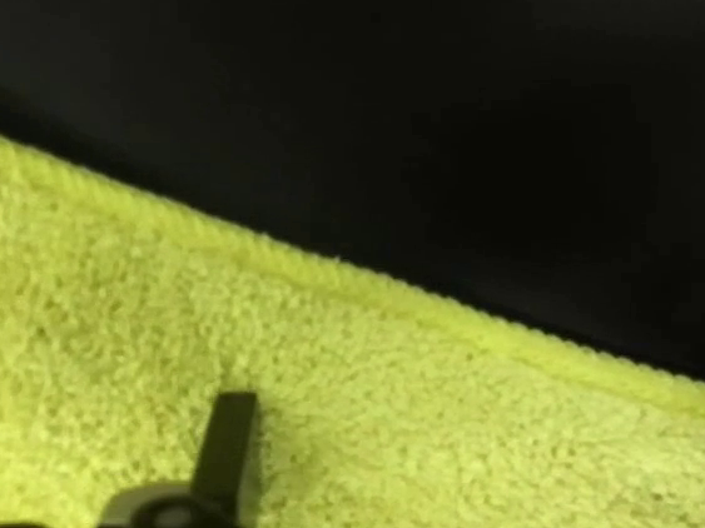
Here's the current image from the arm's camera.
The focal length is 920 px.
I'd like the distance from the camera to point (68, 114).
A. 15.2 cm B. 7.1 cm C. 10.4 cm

A. 15.2 cm

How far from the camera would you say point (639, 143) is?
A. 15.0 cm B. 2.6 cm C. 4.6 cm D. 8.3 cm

A. 15.0 cm

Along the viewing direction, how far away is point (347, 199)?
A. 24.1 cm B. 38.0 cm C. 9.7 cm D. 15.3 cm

D. 15.3 cm

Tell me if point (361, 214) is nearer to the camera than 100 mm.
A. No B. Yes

A. No

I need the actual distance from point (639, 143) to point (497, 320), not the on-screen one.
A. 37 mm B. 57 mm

A. 37 mm

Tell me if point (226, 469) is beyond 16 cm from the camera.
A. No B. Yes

A. No

